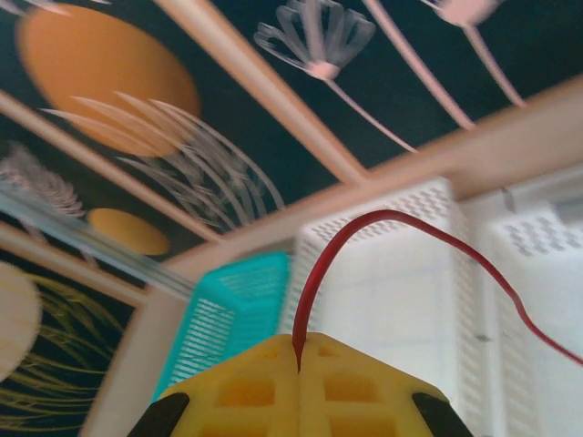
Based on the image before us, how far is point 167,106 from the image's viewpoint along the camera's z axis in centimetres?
48.6

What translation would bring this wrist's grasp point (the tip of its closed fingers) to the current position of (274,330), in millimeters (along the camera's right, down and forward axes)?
(-25, 116, 409)

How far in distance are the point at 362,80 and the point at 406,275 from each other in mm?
272

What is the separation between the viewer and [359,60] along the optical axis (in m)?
0.388

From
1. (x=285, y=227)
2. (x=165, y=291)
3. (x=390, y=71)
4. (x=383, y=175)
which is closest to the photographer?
(x=390, y=71)

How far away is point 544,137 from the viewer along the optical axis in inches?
16.52

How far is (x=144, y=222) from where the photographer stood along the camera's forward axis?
749mm

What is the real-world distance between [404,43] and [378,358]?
0.378 meters

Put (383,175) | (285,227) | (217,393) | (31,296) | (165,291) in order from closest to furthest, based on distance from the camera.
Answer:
1. (217,393)
2. (383,175)
3. (285,227)
4. (31,296)
5. (165,291)

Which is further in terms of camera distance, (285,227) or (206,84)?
(285,227)

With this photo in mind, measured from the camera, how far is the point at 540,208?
0.348 metres

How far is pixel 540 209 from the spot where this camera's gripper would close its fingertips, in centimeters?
35.3

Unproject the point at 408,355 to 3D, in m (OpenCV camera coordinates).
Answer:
(0.146, 0.166, 0.446)

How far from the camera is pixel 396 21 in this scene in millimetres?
350

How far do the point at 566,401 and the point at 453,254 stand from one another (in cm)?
16.2

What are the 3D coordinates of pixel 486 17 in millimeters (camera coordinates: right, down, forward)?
(183, -192, 333)

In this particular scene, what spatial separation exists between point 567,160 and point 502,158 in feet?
0.236

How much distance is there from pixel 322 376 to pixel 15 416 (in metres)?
0.836

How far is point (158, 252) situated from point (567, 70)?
2.627 feet

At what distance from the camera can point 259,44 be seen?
0.393 meters

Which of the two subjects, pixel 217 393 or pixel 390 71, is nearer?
pixel 217 393

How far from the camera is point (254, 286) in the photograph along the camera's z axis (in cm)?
67.9

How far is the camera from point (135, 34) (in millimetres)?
407

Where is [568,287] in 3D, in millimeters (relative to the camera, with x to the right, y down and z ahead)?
(285, 67, 366)

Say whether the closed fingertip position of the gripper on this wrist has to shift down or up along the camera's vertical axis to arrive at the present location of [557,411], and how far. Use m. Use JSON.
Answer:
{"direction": "down", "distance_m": 0.137}

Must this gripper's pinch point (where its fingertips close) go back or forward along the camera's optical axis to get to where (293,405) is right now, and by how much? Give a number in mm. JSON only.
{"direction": "back", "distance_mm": 33}

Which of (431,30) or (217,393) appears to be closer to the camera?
(217,393)
